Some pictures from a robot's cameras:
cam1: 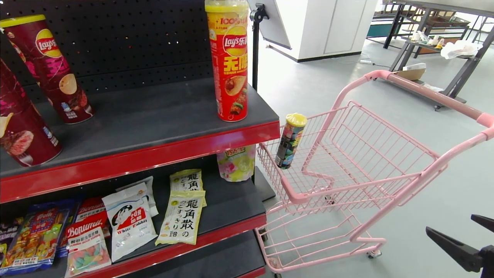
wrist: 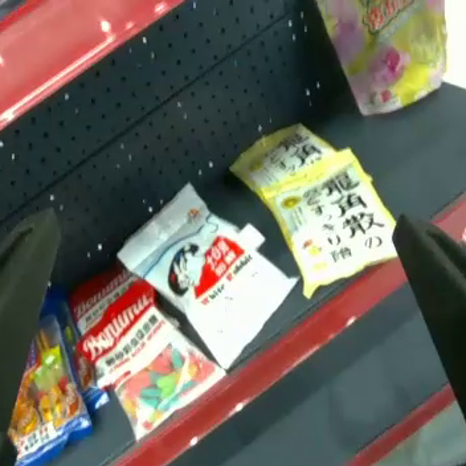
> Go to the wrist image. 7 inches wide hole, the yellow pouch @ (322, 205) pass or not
yes
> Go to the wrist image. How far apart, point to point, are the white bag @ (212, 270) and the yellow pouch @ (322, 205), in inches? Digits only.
6.5
